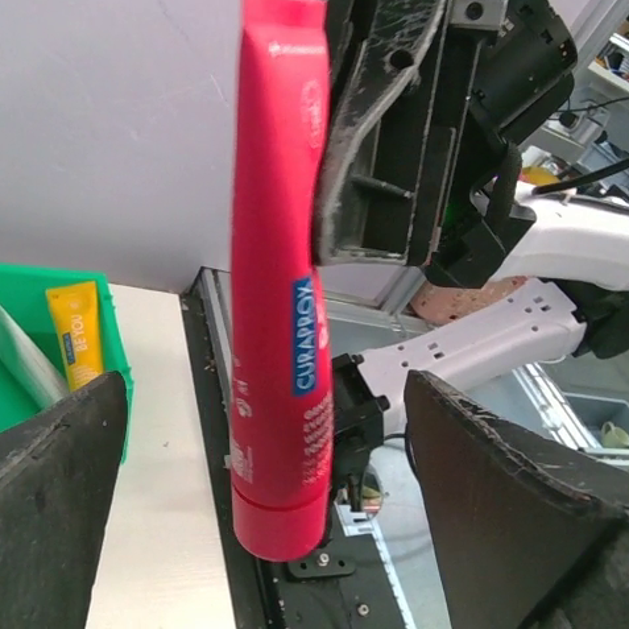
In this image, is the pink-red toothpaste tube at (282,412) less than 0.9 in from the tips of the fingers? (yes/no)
yes
